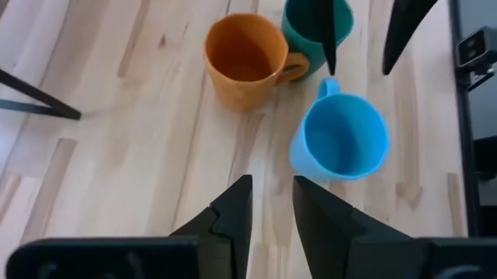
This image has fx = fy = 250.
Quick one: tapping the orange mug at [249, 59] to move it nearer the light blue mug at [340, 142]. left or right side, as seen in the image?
left

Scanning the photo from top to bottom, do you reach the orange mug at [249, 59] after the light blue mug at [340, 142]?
no

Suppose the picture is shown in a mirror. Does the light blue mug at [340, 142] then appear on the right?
no

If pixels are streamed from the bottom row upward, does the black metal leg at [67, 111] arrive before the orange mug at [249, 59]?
yes

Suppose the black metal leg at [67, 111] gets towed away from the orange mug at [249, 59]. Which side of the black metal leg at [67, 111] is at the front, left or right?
left

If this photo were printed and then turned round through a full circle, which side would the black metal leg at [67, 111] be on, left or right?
left

